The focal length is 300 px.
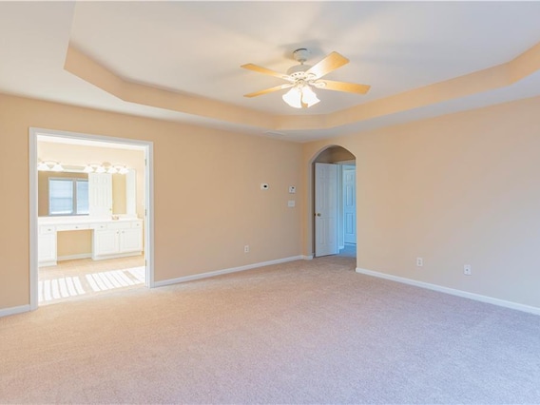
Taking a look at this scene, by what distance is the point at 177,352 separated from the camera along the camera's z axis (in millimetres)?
2622

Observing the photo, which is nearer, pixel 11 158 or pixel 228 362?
pixel 228 362

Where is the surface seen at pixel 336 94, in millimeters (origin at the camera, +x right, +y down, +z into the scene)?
(882, -1434, 4012)

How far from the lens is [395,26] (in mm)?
2375

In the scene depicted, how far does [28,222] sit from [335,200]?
543 centimetres

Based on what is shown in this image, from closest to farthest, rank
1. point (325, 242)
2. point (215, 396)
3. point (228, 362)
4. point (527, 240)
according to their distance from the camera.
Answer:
point (215, 396) → point (228, 362) → point (527, 240) → point (325, 242)

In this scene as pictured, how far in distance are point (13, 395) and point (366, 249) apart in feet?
15.2

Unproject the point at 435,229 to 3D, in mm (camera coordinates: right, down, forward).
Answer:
(2387, 389, 4282)

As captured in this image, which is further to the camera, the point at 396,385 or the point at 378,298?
the point at 378,298

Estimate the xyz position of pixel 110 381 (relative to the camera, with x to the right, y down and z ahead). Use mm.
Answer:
(-1136, 1281, 2221)

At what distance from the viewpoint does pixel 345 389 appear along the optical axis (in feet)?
6.81

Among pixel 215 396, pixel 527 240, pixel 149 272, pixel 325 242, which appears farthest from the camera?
pixel 325 242

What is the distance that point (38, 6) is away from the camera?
1.88 m

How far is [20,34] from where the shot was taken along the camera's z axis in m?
2.20

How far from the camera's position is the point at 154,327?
3139 millimetres

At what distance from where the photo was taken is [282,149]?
613 cm

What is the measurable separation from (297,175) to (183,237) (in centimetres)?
271

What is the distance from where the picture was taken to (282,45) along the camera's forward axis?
2704 mm

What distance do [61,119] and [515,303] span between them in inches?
234

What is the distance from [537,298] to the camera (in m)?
3.34

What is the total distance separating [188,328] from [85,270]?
11.9ft

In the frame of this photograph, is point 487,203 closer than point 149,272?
Yes

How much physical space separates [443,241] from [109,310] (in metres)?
4.42
